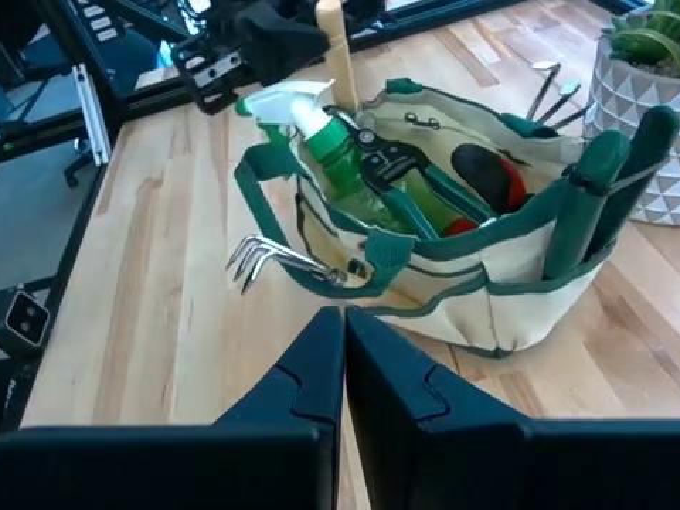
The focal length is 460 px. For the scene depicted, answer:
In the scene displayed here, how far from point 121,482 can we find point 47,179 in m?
2.91

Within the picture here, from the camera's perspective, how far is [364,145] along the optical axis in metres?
0.29

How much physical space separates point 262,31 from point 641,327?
334 mm

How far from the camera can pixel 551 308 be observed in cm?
27.9

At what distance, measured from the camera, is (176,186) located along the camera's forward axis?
1.861 ft

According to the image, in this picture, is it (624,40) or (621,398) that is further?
(624,40)

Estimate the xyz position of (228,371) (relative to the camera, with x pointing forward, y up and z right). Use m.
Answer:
(0.369, -0.095, -0.091)

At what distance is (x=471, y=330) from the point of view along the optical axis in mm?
297

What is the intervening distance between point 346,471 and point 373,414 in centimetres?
24.6

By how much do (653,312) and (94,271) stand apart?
1.679 feet

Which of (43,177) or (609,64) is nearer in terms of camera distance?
(609,64)

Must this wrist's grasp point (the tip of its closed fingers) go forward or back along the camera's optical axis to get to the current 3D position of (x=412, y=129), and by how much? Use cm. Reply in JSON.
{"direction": "forward", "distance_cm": 20.0}

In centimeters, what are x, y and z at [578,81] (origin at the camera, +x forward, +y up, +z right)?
(53.7, 19.6, 26.8)

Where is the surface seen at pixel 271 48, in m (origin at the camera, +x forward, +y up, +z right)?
(0.332, 0.150, -0.051)

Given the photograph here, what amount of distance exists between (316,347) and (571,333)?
0.31 m

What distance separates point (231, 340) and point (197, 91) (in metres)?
0.20

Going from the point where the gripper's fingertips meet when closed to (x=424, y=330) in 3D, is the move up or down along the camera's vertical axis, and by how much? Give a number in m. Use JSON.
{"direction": "down", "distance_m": 0.032}

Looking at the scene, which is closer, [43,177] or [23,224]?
[23,224]

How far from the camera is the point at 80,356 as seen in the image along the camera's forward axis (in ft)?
1.34

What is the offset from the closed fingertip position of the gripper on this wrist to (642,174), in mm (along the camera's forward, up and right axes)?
(113, 55, 137)

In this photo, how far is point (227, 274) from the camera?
0.44m

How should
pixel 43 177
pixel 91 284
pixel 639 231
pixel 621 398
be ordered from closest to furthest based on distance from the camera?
pixel 621 398
pixel 639 231
pixel 91 284
pixel 43 177

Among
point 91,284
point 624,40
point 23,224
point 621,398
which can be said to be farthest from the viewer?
point 23,224

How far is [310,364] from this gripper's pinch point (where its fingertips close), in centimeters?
3.6

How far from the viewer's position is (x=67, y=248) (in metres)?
0.53

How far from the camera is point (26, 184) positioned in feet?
7.99

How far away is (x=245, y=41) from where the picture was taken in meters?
0.33
